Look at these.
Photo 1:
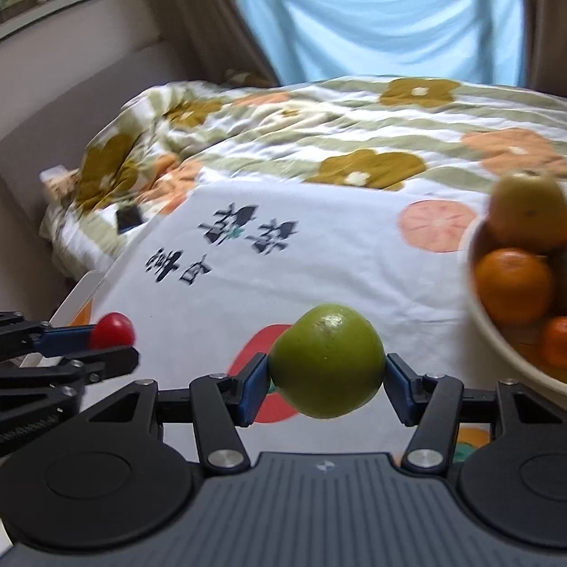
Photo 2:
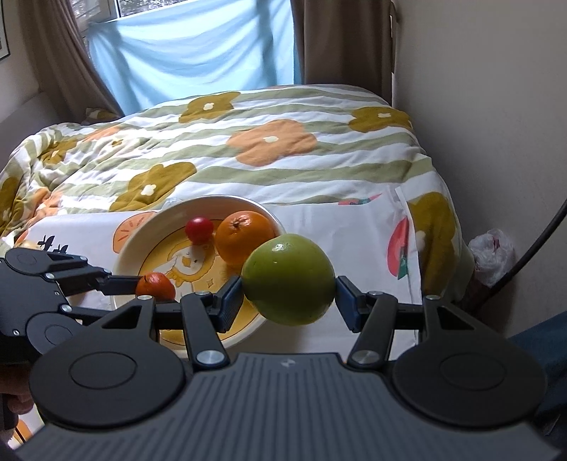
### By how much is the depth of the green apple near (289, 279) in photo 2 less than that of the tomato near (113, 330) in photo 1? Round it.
2 inches

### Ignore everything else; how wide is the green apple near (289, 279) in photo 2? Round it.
2 inches

